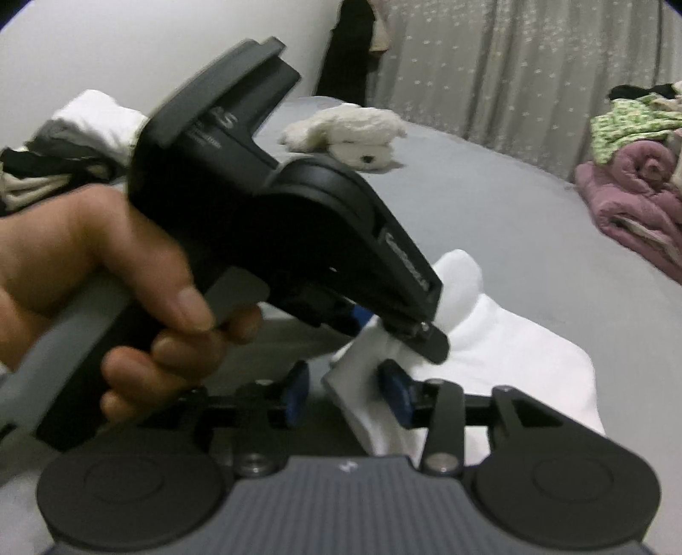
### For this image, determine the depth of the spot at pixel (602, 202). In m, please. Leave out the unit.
0.586

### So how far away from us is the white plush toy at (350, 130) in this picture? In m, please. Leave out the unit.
0.506

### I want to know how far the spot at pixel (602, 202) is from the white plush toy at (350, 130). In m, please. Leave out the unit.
0.649

